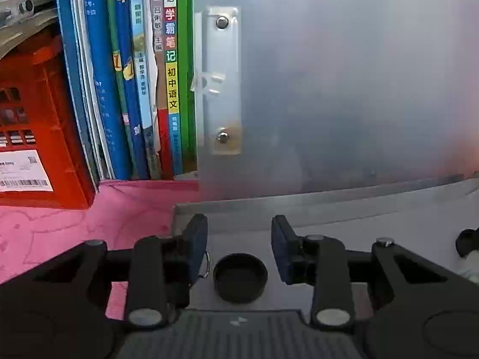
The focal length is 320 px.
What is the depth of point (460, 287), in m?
0.060
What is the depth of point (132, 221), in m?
0.231
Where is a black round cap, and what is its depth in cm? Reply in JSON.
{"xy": [240, 277], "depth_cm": 18.7}
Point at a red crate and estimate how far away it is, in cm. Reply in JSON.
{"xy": [7, 145], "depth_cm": 20.5}
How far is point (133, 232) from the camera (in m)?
0.222
